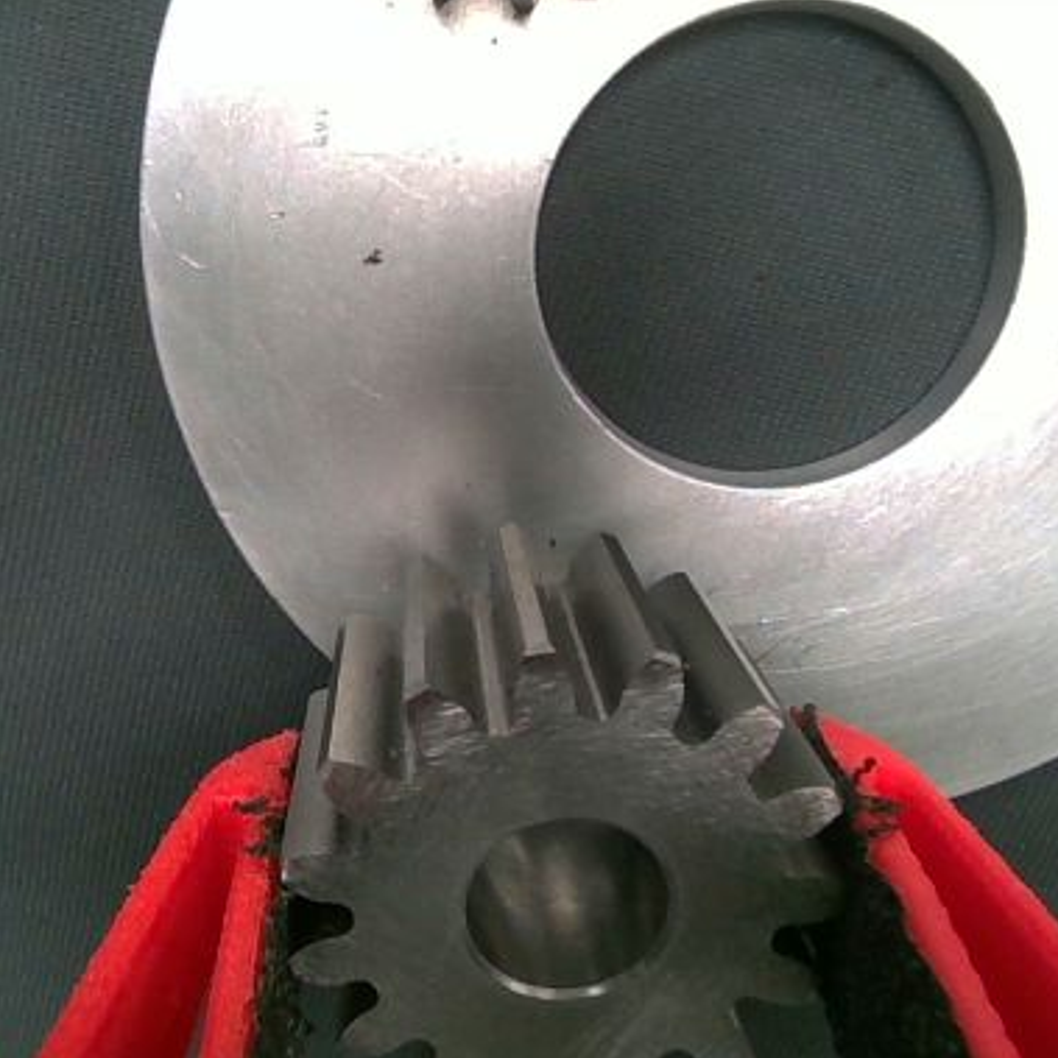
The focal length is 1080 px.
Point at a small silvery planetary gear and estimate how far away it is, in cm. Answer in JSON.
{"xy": [565, 805], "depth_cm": 7.5}
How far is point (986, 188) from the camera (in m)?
0.113
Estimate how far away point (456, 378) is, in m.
0.118
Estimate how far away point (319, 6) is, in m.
0.107
